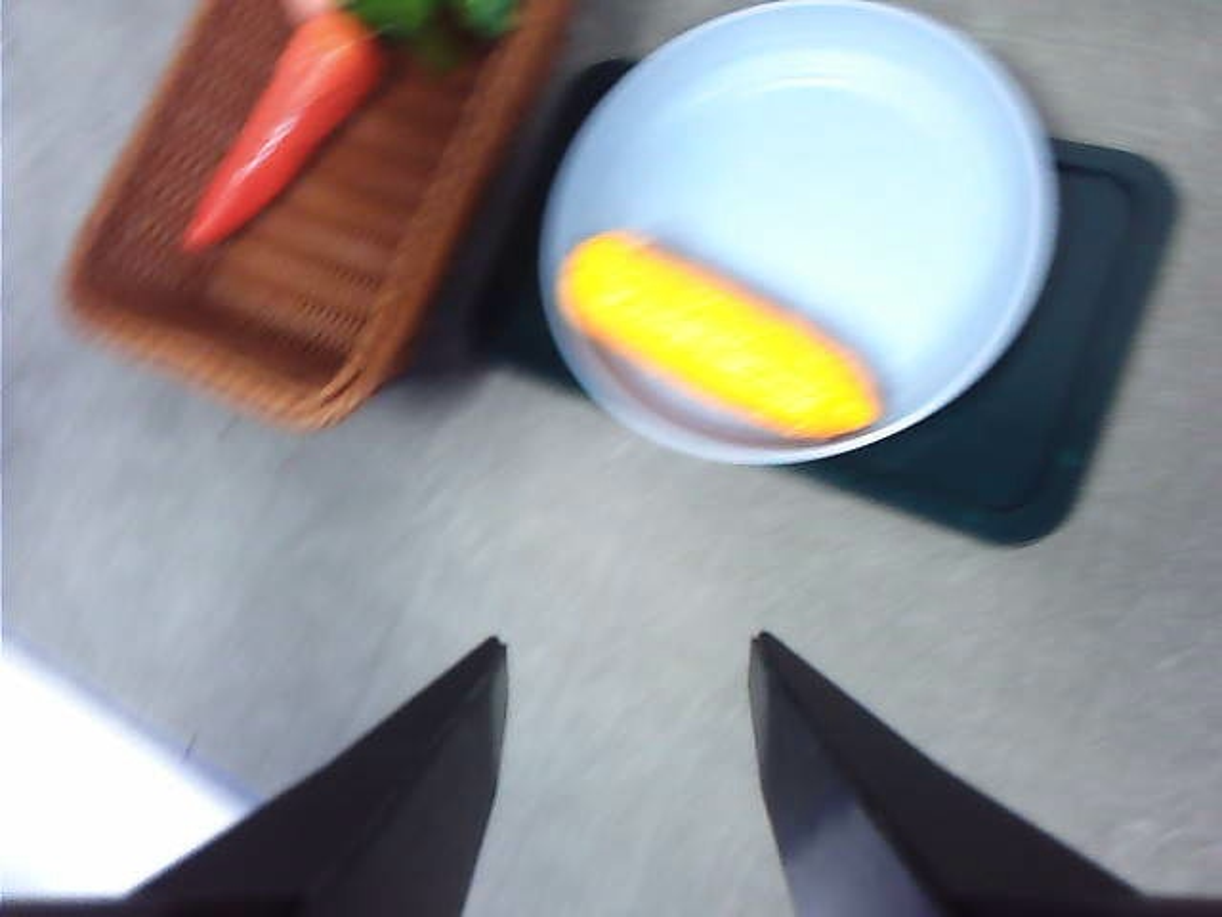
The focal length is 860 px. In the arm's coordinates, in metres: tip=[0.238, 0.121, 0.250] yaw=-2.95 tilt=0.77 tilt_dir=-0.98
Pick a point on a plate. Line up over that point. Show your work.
Plate: pixel (841, 155)
Where the gripper would land: (835, 714)
Offset right in the picture ≈ 0.020 m
Offset up in the picture ≈ 0.231 m
Picture right, in the arm's axes = (cos(yaw), sin(yaw)) = (cos(-2.95), sin(-2.95)) = (-0.982, -0.190)
Picture up, in the arm's axes = (-sin(yaw), cos(yaw)) = (0.190, -0.982)
Move = offset right · picture right + offset up · picture up = 0.020 · (-0.982, -0.190) + 0.231 · (0.190, -0.982) = (0.024, -0.231) m
Target = tip + move = (0.238, 0.121) + (0.024, -0.231) = (0.262, -0.110) m
Distance to move = √(0.024² + (-0.231)²) = 0.232 m
Lined up before the move (within 0.02 m)? 0.232 ≥ 0.02, so no
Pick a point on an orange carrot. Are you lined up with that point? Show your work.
Orange carrot: pixel (277, 125)
Where the gripper would land: (835, 714)
Offset right in the picture ≈ -0.243 m
Offset up in the picture ≈ 0.277 m
Picture right, in the arm's axes = (cos(yaw), sin(yaw)) = (cos(-2.95), sin(-2.95)) = (-0.982, -0.190)
Picture up, in the arm's axes = (-sin(yaw), cos(yaw)) = (0.190, -0.982)
Move = offset right · picture right + offset up · picture up = -0.243 · (-0.982, -0.190) + 0.277 · (0.190, -0.982) = (0.291, -0.226) m
Target = tip + move = (0.238, 0.121) + (0.291, -0.226) = (0.529, -0.105) m
Distance to move = √(0.291² + (-0.226)²) = 0.368 m
Lined up (within 0.02 m)? 0.368 ≥ 0.02, so no
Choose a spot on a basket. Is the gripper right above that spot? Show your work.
Basket: pixel (289, 268)
Where the gripper would land: (835, 714)
Offset right in the picture ≈ -0.255 m
Offset up in the picture ≈ 0.219 m
Picture right, in the arm's axes = (cos(yaw), sin(yaw)) = (cos(-2.95), sin(-2.95)) = (-0.982, -0.190)
Picture up, in the arm's axes = (-sin(yaw), cos(yaw)) = (0.190, -0.982)
Move = offset right · picture right + offset up · picture up = -0.255 · (-0.982, -0.190) + 0.219 · (0.190, -0.982) = (0.292, -0.167) m
Target = tip + move = (0.238, 0.121) + (0.292, -0.167) = (0.530, -0.046) m
Distance to move = √(0.292² + (-0.167)²) = 0.336 m
Lined up (within 0.02 m)? 0.336 ≥ 0.02, so no
